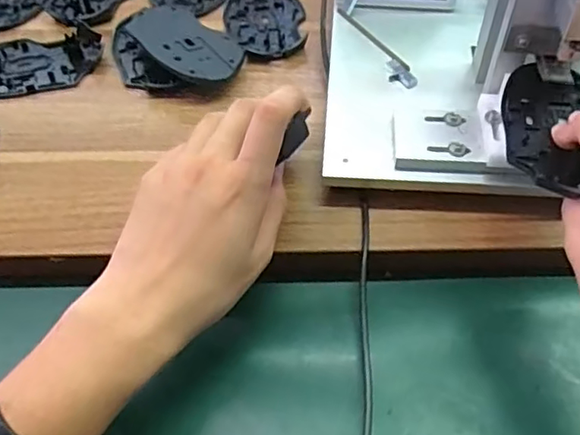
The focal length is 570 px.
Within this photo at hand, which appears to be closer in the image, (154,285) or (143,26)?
(154,285)

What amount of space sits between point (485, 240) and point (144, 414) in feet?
0.78

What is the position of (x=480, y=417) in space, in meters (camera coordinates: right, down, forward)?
(0.114, 0.119, 0.333)

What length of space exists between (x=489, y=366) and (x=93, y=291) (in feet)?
0.78

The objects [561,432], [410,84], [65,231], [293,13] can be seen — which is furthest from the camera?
[293,13]

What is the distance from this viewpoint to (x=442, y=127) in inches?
15.40

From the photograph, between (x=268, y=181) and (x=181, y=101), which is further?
(x=181, y=101)

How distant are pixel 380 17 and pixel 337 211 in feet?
0.66

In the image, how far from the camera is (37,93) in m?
0.47

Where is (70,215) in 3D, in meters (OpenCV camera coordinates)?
(-0.148, -0.001, 0.395)

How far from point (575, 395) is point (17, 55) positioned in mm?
506

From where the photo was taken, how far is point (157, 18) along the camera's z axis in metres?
0.50

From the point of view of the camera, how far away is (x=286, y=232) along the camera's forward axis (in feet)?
1.24

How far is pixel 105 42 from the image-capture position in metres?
0.51

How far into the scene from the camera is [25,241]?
386 mm

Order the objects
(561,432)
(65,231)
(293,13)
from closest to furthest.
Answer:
(561,432)
(65,231)
(293,13)

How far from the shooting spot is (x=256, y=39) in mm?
509

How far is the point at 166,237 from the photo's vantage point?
0.986 ft

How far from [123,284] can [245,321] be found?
104mm

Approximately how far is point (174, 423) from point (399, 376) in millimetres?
136

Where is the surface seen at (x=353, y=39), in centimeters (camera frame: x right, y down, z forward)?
(5.3, -14.8, 46.9)

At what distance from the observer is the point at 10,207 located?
401 millimetres

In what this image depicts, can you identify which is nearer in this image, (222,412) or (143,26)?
(222,412)
